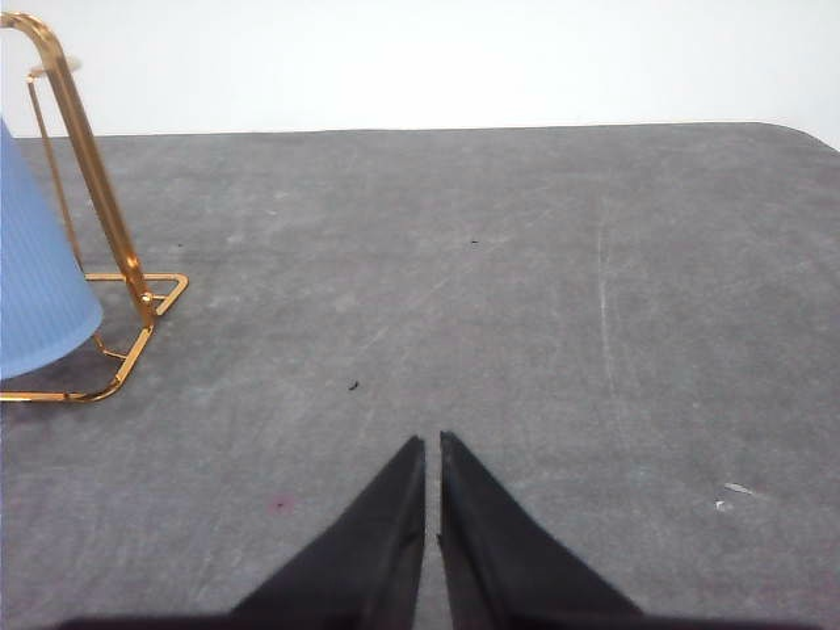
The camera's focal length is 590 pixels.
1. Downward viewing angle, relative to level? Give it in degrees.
34
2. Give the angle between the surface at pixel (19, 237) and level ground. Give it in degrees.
82
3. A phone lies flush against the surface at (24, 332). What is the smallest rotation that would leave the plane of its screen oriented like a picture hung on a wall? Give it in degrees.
15
